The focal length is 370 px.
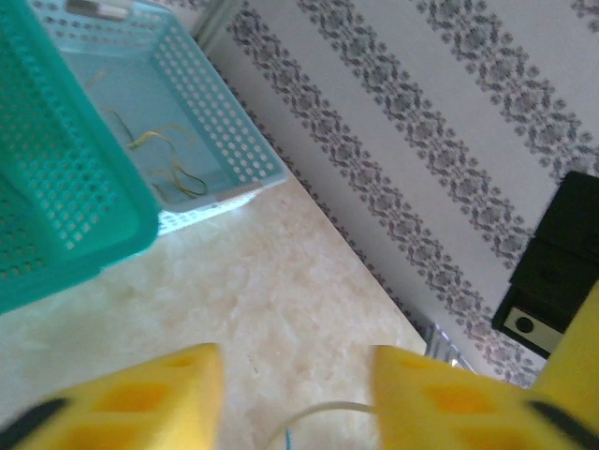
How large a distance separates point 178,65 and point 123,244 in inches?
14.29

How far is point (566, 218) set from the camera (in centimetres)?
11.6

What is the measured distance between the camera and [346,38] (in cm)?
61.8

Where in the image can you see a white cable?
[338, 406]

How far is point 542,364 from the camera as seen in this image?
648 millimetres

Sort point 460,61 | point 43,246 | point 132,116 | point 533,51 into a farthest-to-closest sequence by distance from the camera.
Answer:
point 460,61, point 533,51, point 132,116, point 43,246

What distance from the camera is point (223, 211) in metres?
0.479

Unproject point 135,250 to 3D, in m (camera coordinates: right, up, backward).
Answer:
(-0.110, -0.016, -0.255)

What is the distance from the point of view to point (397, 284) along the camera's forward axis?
0.728 meters

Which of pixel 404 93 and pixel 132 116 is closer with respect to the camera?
pixel 132 116

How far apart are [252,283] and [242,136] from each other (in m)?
0.198

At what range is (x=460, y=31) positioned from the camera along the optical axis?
1.775ft

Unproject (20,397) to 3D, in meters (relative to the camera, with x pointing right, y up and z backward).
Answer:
(-0.191, -0.118, -0.255)

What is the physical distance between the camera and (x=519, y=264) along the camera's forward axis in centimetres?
12.9

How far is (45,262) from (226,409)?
20.8 cm

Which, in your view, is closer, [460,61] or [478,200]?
[460,61]

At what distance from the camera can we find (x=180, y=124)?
1.703 ft

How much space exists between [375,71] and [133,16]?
374mm
